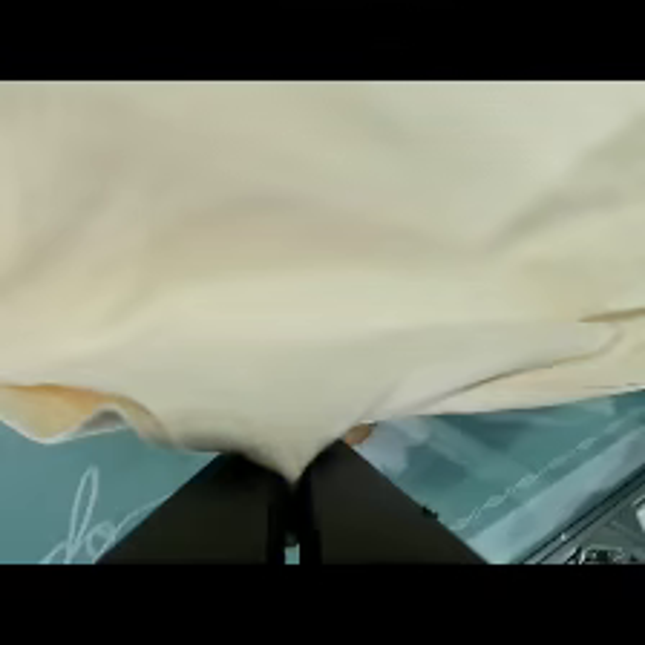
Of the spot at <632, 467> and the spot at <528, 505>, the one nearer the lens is the spot at <528, 505>.
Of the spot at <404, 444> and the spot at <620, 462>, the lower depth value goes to the spot at <404, 444>.
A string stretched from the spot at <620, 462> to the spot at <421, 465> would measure 253 mm.
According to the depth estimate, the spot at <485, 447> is 414 mm from the camera.
